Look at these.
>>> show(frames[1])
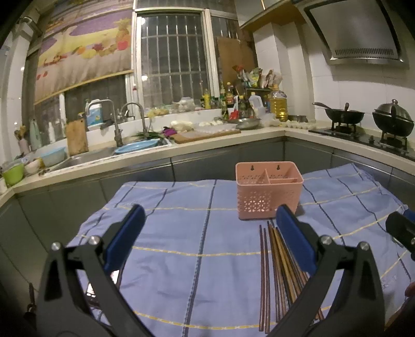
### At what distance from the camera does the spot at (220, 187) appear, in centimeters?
55.3

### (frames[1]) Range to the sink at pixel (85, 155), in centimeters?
86.9

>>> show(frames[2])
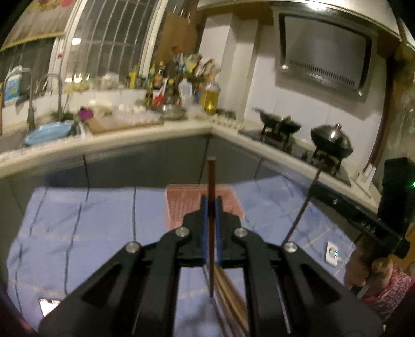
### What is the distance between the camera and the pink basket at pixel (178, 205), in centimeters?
36.0

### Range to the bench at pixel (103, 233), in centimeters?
28.8

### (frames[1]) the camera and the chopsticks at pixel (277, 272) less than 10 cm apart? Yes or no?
No

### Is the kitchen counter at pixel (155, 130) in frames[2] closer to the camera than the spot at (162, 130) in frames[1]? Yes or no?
Yes

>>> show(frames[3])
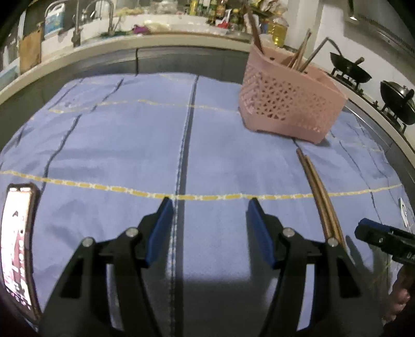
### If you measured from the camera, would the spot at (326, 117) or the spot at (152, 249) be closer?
spot at (152, 249)

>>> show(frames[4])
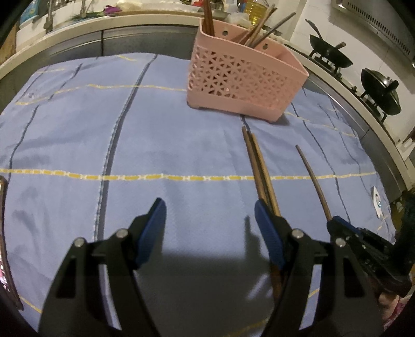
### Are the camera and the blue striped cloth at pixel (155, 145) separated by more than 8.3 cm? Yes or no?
Yes

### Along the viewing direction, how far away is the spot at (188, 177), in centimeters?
15.0

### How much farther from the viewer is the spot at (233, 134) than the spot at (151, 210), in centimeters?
10.6

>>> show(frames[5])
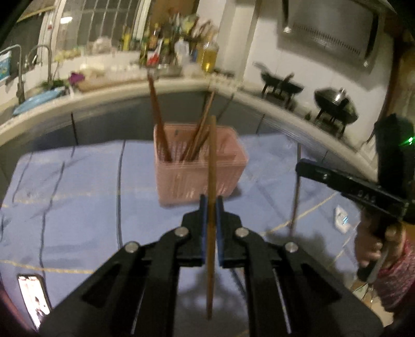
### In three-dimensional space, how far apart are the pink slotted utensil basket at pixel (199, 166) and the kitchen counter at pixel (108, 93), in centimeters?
49.7

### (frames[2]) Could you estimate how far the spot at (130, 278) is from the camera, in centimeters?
4.6

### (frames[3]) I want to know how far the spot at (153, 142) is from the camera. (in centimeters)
16.9

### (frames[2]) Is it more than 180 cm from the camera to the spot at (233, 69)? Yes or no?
No

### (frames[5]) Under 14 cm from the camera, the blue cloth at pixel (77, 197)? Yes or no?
No

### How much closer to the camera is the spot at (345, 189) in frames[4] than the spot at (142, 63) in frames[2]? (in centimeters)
78.4

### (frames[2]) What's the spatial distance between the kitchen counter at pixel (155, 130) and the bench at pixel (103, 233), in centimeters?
53.5

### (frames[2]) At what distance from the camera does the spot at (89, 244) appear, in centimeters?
24.5

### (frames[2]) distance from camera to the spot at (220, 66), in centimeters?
115.3

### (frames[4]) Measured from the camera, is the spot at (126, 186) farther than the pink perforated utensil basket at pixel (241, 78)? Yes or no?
No

